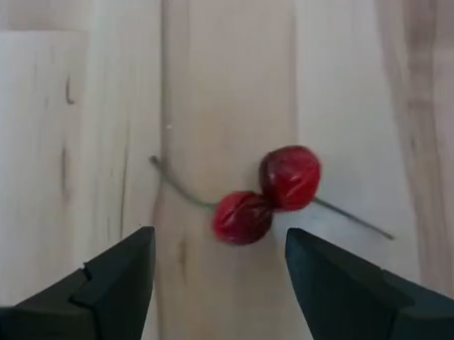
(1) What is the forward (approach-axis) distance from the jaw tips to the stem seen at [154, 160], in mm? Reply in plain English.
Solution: Projected onto the approach axis, the distance from the fingertips to the stem seen at [154, 160] comes to 29 mm.
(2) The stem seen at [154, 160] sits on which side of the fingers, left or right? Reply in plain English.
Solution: To line up with the stem seen at [154, 160], the gripper must shift left.
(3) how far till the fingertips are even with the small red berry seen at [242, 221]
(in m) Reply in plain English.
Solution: Along the tool axis, the small red berry seen at [242, 221] sits beyond the tool tip by 0.005 m.
